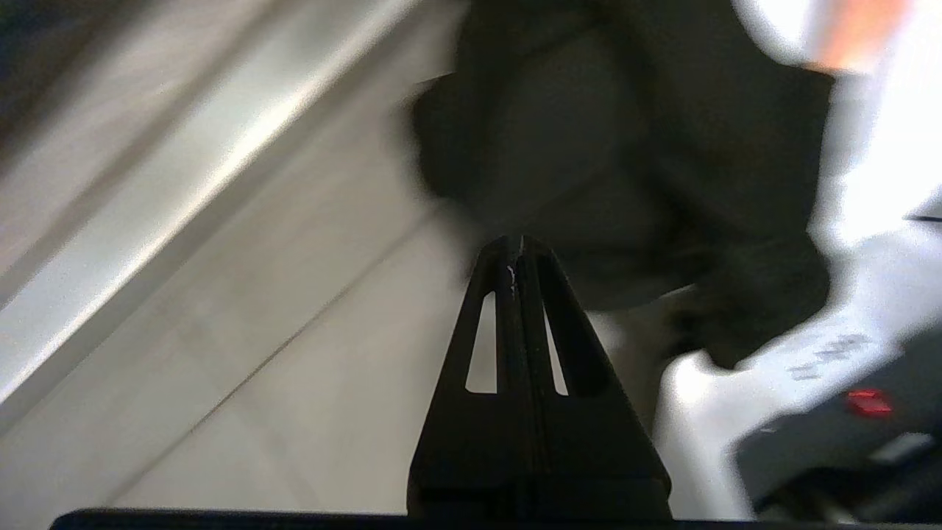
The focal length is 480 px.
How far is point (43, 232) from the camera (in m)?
0.576
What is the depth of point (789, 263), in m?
0.356
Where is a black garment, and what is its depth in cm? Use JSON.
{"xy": [620, 133], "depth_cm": 38.4}
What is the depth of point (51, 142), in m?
0.569
